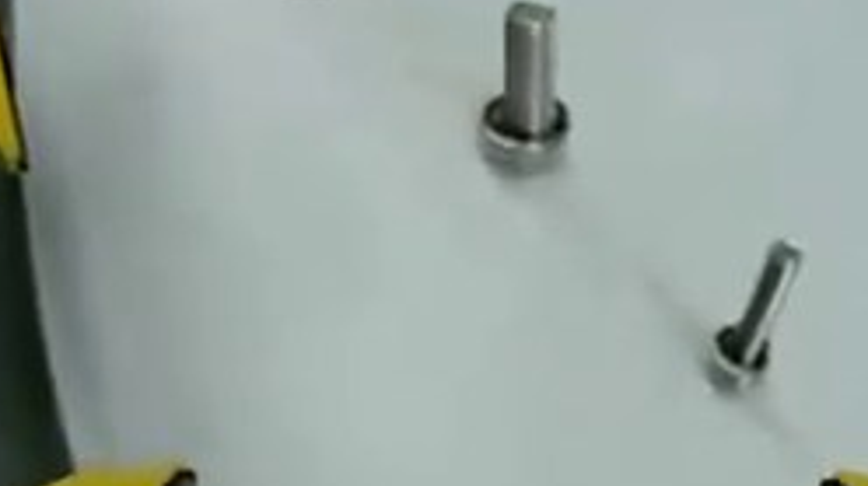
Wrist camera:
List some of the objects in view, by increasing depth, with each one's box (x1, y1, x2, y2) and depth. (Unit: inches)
1. silver metal bolt: [707, 241, 802, 392]; 8.3 in
2. silver metal bolt: [480, 3, 570, 175]; 11.2 in

